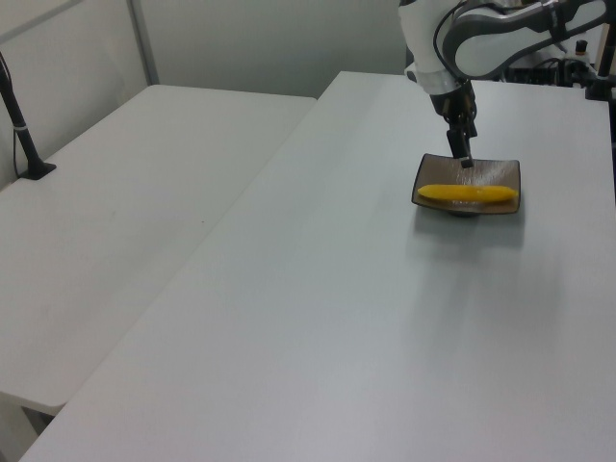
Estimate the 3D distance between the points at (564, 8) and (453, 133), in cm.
29.7
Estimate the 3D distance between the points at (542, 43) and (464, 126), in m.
0.26
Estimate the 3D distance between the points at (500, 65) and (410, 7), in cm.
17.6
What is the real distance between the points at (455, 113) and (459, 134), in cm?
4.0
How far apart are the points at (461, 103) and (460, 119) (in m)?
0.03
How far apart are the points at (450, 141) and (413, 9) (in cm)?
25.1
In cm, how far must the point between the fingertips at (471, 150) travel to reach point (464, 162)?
6.1
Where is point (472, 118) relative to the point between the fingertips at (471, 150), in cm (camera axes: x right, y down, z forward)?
-0.1, -6.1, -1.2
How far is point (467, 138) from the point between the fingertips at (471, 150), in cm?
7.7
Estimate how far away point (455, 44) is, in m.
0.88
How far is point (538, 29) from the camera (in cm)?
83.7
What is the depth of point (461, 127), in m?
1.08
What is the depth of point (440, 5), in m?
0.94
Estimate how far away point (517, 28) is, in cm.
84.2
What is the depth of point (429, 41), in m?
0.97
